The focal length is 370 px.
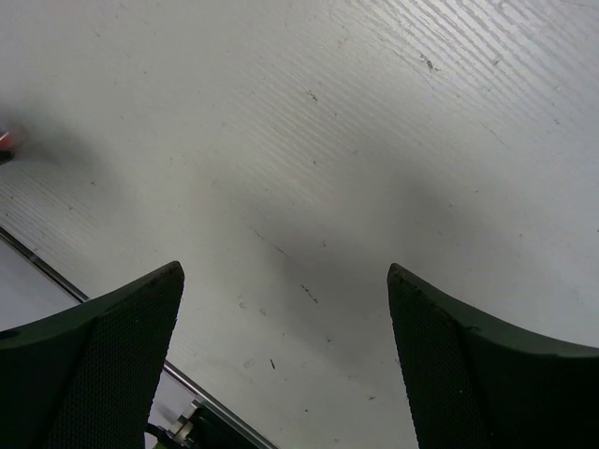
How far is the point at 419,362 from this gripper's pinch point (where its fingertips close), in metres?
0.063

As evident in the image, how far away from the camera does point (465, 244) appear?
206 mm

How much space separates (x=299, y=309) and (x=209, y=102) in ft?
0.480

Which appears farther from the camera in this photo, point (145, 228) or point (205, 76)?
point (145, 228)

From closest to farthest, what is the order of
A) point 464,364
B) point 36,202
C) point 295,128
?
point 464,364
point 295,128
point 36,202

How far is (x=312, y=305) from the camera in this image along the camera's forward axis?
0.820 ft

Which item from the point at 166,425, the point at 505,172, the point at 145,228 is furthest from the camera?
the point at 166,425

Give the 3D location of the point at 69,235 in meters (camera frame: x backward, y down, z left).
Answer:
(-0.293, 0.004, 0.185)

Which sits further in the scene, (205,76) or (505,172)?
(205,76)

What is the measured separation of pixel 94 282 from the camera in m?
0.304

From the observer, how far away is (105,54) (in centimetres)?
22.9

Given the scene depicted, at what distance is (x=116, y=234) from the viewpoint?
0.912ft

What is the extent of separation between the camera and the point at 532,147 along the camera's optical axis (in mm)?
180

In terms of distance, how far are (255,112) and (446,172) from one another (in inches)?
4.44

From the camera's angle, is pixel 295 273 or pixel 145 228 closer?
pixel 295 273

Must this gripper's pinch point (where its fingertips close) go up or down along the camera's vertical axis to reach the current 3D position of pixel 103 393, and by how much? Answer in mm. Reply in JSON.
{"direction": "down", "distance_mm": 23}

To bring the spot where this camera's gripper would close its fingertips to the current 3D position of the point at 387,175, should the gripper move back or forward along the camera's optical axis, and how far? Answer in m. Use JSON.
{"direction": "forward", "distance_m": 0.056}

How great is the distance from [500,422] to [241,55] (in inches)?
8.06

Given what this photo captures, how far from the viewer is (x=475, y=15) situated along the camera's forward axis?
0.168 metres

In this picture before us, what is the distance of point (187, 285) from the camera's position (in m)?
0.276

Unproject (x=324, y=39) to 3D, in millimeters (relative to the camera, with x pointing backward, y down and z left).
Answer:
(-190, -99, -13)

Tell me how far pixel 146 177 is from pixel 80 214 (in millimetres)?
75

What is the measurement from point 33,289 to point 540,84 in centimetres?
40.6

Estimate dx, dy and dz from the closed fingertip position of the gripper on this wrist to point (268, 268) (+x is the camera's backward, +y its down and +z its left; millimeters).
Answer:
(-100, 10, 15)

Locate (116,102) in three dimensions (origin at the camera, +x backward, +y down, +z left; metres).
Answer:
(-0.238, -0.084, 0.120)

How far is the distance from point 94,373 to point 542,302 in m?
0.221

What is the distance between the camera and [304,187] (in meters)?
0.222
